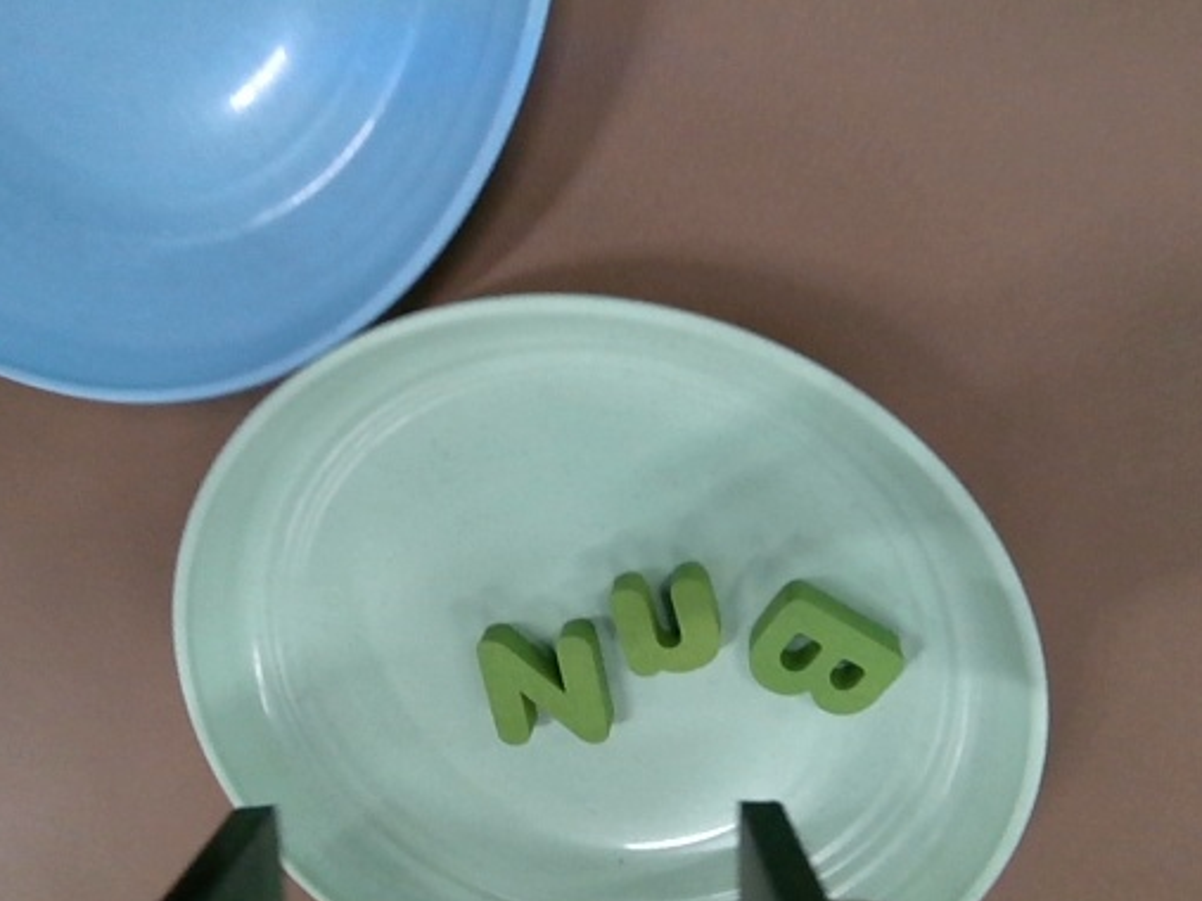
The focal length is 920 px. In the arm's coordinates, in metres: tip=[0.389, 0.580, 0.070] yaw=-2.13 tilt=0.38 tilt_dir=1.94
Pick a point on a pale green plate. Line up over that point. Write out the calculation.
Pale green plate: at (463, 473)
Spot straight below the gripper: (582, 645)
Error right in the picture ≈ -0.029 m
Error up in the picture ≈ 0.039 m
Picture right, in the arm's axes = (cos(yaw), sin(yaw)) = (cos(-2.13), sin(-2.13)) = (-0.531, -0.848)
Picture up, in the arm's axes = (-sin(yaw), cos(yaw)) = (0.848, -0.531)
Move = error right × picture right + error up × picture up = -0.029 × (-0.531, -0.848) + 0.039 × (0.848, -0.531) = (0.048, 0.004) m
New position = tip + move = (0.389, 0.580) + (0.048, 0.004) = (0.437, 0.584) m
Distance to move = √(0.048² + 0.004²) = 0.048 m
Lined up to begin with (within 0.02 m)? 0.048 ≥ 0.02, so no
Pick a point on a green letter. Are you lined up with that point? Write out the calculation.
Green letter: at (527, 679)
Spot straight below the gripper: (582, 645)
Error right in the picture ≈ -0.013 m
Error up in the picture ≈ -0.011 m
Picture right, in the arm's axes = (cos(yaw), sin(yaw)) = (cos(-2.13), sin(-2.13)) = (-0.531, -0.848)
Picture up, in the arm's axes = (-sin(yaw), cos(yaw)) = (0.848, -0.531)
Move = error right × picture right + error up × picture up = -0.013 × (-0.531, -0.848) + (-0.011) × (0.848, -0.531) = (-0.002, 0.017) m
New position = tip + move = (0.389, 0.580) + (-0.002, 0.017) = (0.387, 0.597) m
Distance to move = √((-0.002)² + 0.017²) = 0.017 m
Lined up (within 0.02 m)? 0.017 < 0.02, so yes
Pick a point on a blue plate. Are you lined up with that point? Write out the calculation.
Blue plate: at (174, 157)
Spot straight below the gripper: (582, 645)
Error right in the picture ≈ -0.090 m
Error up in the picture ≈ 0.109 m
Picture right, in the arm's axes = (cos(yaw), sin(yaw)) = (cos(-2.13), sin(-2.13)) = (-0.531, -0.848)
Picture up, in the arm's axes = (-sin(yaw), cos(yaw)) = (0.848, -0.531)
Move = error right × picture right + error up × picture up = -0.090 × (-0.531, -0.848) + 0.109 × (0.848, -0.531) = (0.140, 0.018) m
New position = tip + move = (0.389, 0.580) + (0.140, 0.018) = (0.529, 0.598) m
Distance to move = √(0.140² + 0.018²) = 0.141 m
Lined up (within 0.02 m)? 0.141 ≥ 0.02, so no
